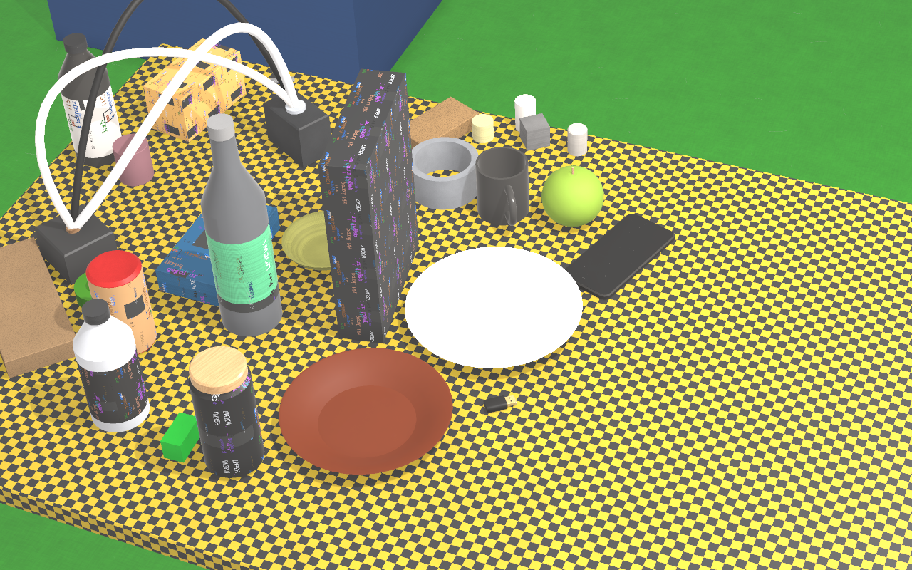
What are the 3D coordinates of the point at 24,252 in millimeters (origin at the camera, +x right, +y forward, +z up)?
(-554, 2238, 42)

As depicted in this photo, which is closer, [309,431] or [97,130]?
[309,431]

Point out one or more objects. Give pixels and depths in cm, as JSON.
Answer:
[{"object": "mug", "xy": [502, 185], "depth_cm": 223.5}]

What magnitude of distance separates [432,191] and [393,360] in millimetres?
305

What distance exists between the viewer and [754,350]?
208.9 centimetres

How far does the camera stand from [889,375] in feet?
6.718

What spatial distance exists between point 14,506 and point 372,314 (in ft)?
1.543

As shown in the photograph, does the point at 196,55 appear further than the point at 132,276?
Yes

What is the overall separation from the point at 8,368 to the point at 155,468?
0.249 metres

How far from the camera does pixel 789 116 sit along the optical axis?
3.746 meters

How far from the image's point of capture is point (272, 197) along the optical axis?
2344 mm

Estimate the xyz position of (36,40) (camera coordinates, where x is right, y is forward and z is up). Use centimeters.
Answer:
(-98.3, 408.7, 57.2)

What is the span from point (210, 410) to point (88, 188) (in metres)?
0.598

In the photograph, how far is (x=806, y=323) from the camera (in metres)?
2.119

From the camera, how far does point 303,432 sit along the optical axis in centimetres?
200.5

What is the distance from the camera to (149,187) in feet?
7.776

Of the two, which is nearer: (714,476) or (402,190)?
(714,476)

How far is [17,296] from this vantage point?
2176 millimetres
